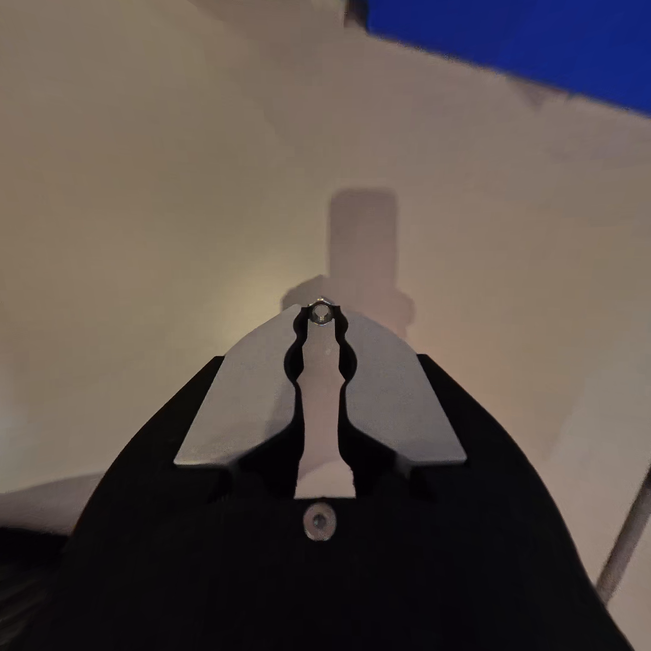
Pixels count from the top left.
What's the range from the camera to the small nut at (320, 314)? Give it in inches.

Close to 5.7 inches.

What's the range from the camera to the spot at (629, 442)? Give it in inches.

Close to 10.0 inches.

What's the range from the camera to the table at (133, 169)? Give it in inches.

Close to 7.5 inches.

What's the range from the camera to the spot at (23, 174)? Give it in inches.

Close to 7.4 inches.

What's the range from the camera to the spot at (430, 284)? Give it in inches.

Close to 8.7 inches.

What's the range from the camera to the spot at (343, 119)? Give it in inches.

Close to 7.7 inches.

